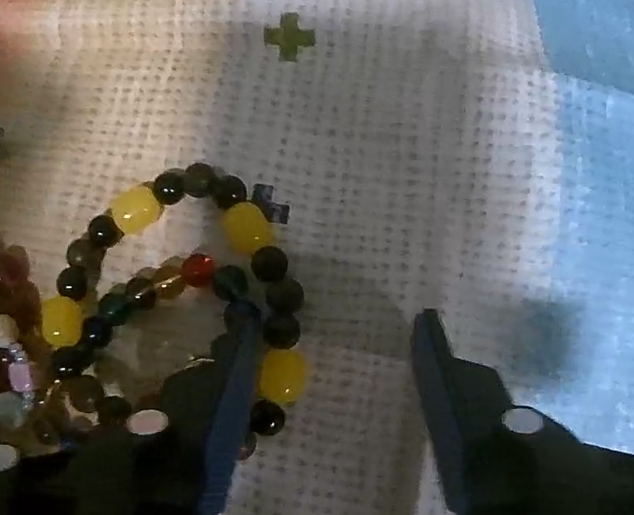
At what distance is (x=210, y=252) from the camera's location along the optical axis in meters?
0.138

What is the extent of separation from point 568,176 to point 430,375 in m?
0.074

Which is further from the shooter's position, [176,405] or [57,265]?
[57,265]

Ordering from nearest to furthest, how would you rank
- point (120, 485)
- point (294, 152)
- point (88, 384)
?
1. point (120, 485)
2. point (88, 384)
3. point (294, 152)

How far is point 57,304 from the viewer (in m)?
0.126

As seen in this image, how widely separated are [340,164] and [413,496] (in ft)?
0.304

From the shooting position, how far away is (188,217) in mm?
140

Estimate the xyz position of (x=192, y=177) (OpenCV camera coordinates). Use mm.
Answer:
(-35, -22, 140)

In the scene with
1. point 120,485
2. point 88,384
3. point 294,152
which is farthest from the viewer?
point 294,152

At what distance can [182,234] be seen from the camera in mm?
139

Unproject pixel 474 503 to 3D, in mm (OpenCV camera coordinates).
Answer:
(23, 37, 67)

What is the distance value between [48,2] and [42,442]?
15.9cm

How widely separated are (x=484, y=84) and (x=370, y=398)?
9.4 centimetres

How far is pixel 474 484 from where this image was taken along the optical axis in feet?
0.228

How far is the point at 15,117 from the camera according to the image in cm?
15.1

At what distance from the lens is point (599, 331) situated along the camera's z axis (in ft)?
0.409

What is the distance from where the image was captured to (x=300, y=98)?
14.6cm

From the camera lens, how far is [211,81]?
14.8cm

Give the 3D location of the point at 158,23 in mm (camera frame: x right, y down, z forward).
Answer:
(-55, -79, 154)

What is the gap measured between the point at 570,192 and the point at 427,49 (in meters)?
0.061

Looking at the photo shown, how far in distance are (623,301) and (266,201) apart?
0.106 m

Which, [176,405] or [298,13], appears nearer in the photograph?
[176,405]
